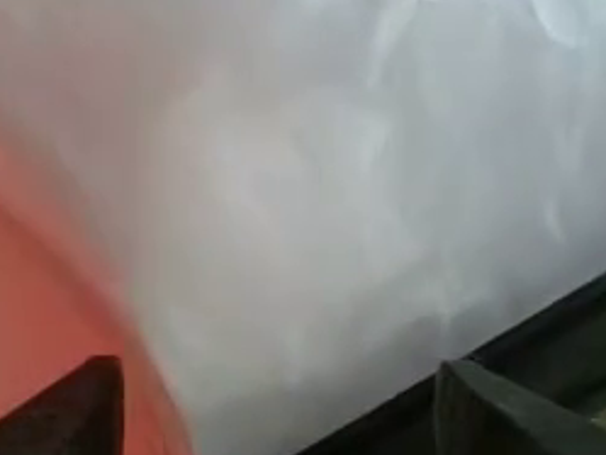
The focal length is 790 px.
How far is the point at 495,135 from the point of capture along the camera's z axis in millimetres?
178

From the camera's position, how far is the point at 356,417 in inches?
7.94

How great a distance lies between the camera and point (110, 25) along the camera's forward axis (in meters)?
0.15

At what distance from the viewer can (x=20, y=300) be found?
0.525 feet

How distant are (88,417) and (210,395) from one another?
4.24 inches

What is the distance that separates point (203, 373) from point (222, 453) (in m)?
0.03

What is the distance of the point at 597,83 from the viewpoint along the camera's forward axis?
178 mm

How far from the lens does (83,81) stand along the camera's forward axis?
6.02 inches

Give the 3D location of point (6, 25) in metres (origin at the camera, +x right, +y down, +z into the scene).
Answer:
(-0.057, -0.039, 0.145)

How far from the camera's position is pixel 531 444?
0.08 m

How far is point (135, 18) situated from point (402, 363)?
10.4cm

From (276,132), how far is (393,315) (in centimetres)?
5.5

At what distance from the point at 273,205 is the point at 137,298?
0.04 m

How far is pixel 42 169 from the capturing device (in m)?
0.16

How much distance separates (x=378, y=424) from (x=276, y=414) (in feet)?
0.08

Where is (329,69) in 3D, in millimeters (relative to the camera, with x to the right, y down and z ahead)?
(5, -32, 163)

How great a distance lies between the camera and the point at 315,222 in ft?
0.58

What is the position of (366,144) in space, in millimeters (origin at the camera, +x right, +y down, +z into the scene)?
(13, -17, 172)
